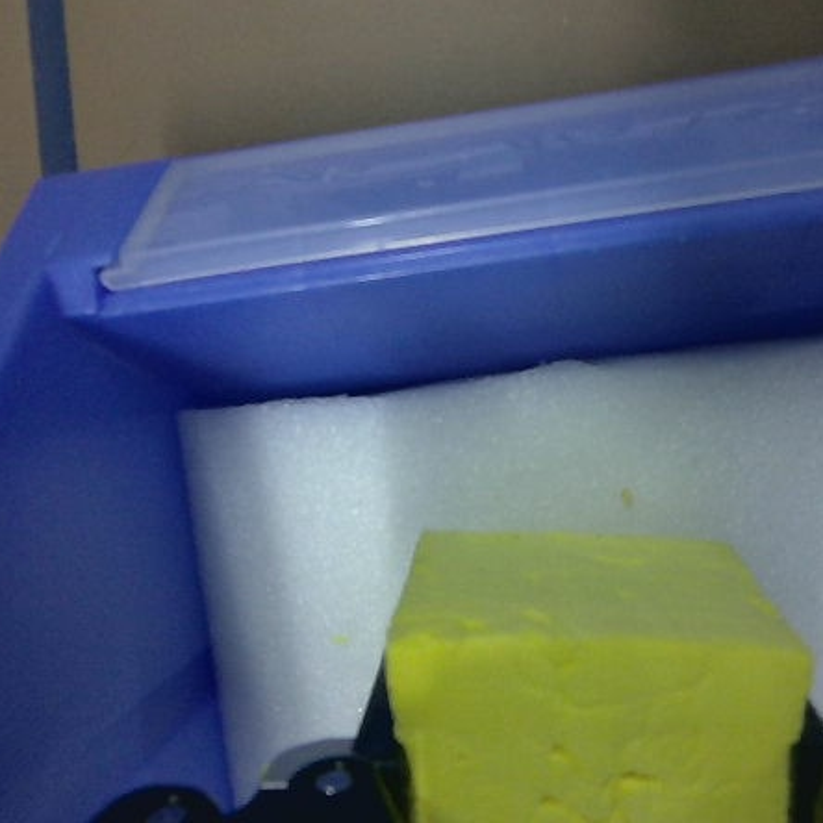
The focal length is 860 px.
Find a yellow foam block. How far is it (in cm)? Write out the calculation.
Position in the image: (581, 679)
Endpoints: (388, 677), (810, 677)
Size in the image = 810 - 388 = 422 px
True size ≈ 6.5 cm
Depth = focal length × true size / size in the image = 860 × 6.5 / 422 = 13.2 cm
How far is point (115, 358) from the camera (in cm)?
17.8
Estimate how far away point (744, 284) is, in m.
0.174
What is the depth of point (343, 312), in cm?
17.1
